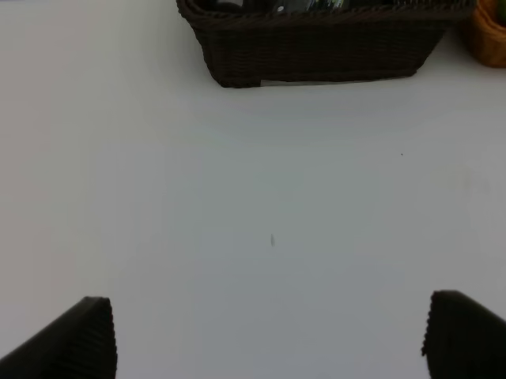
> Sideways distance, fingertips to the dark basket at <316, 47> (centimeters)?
Right by 6.1 cm
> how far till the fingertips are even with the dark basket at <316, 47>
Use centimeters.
41.6 cm
